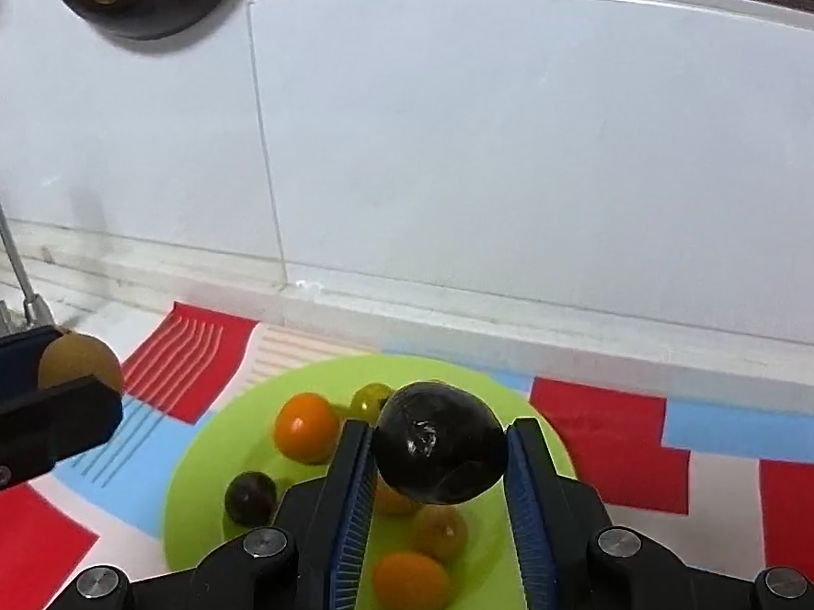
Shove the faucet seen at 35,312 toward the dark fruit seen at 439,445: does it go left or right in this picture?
Right.
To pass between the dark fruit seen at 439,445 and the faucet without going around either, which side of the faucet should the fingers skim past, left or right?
Right.
